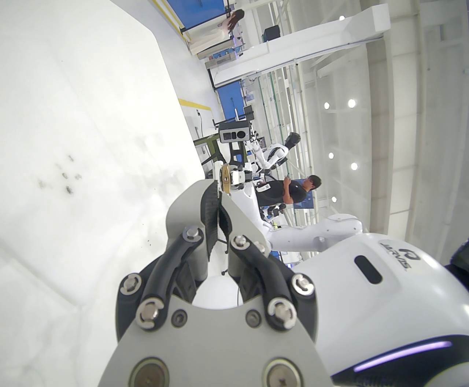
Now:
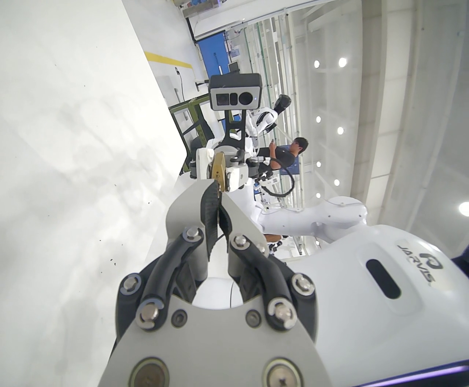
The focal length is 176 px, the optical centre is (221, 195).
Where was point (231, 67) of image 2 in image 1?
[246, 109]
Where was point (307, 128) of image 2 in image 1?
[320, 163]
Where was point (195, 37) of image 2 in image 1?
[215, 85]
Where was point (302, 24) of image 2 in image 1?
[311, 71]
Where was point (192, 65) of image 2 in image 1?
[211, 108]
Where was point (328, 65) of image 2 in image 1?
[337, 106]
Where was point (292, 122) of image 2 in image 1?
[305, 158]
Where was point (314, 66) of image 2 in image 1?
[324, 107]
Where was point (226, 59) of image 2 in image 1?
[241, 103]
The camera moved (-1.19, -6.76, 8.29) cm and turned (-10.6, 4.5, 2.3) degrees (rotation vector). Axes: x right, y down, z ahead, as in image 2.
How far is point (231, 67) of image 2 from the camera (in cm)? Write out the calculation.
Match in image 1: (246, 109)
Lens distortion: small
With the camera's turn undone = (246, 109) rotated by (10.6, -4.5, -2.3) degrees = (230, 64)
Disparity in y = 64 − 67 = -3 px, too small to triangulate
Estimated depth ≈ 425.9 cm
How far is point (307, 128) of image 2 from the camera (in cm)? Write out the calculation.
Match in image 1: (320, 163)
Lens distortion: small
With the camera's turn undone = (320, 163) rotated by (10.6, -4.5, -2.3) degrees = (305, 126)
Disparity in x = 305 − 307 = -2 px, too small to triangulate
Estimated depth ≈ 517.9 cm
